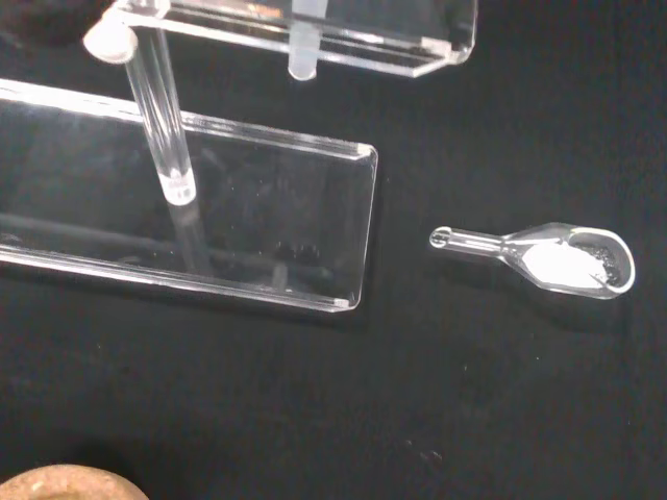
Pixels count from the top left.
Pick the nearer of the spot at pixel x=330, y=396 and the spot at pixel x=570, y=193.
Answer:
The spot at pixel x=330, y=396.
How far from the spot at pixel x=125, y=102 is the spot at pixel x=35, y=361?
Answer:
5.7 inches.
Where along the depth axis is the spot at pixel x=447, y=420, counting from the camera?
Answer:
12.1 inches.
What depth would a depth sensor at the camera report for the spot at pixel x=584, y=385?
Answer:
12.6 inches.
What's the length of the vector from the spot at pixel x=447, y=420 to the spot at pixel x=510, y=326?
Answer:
2.3 inches.
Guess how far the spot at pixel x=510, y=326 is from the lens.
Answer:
12.9 inches.
